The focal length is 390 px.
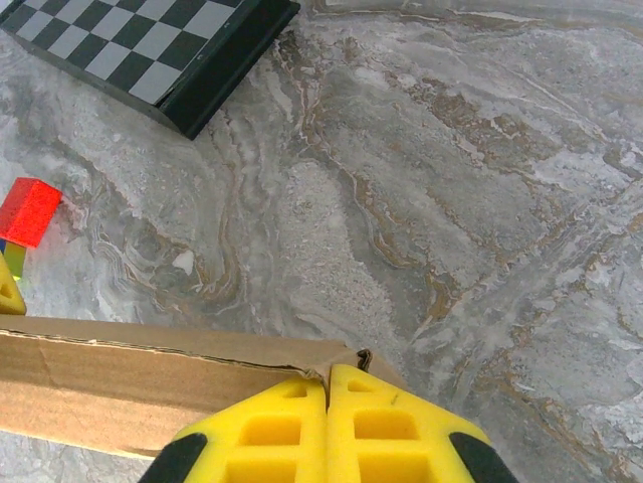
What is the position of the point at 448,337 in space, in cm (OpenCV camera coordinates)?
(7.7, 5.9, 24.0)

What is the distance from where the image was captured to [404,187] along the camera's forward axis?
288 millimetres

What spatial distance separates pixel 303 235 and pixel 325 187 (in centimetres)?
4.2

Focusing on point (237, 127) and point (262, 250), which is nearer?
point (262, 250)

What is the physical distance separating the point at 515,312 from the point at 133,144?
14.59 inches

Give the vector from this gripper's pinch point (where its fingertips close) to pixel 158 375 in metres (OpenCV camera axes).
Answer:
(-0.050, 0.005, 0.023)

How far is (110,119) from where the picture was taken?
1.365 feet

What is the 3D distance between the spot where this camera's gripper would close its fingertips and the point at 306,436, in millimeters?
30

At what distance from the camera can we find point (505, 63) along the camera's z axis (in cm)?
30.3

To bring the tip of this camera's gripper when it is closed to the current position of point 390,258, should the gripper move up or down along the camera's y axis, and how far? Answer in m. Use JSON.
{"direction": "up", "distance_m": 0.024}

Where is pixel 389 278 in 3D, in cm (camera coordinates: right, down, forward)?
(4.5, 2.4, 26.5)

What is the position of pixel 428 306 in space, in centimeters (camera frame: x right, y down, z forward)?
(6.8, 4.1, 25.1)

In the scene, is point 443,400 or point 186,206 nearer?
point 443,400

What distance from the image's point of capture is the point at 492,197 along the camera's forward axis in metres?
0.266

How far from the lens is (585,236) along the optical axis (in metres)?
0.240

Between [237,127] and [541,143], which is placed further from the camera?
[237,127]

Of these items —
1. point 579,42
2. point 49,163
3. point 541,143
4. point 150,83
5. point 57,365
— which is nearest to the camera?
point 57,365

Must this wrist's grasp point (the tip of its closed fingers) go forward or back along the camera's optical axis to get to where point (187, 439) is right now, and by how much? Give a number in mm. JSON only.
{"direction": "back", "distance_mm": 30}

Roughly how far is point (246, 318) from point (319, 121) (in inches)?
6.84

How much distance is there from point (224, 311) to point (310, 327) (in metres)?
0.069

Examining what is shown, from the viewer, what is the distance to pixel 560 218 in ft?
0.815

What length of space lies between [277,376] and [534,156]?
0.825 ft

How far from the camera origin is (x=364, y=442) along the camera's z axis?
6.2cm

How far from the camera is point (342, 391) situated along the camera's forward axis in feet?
0.260

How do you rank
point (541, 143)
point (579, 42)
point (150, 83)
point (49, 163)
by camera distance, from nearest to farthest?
point (541, 143), point (579, 42), point (150, 83), point (49, 163)

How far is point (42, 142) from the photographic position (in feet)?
1.425

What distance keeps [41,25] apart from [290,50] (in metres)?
0.311
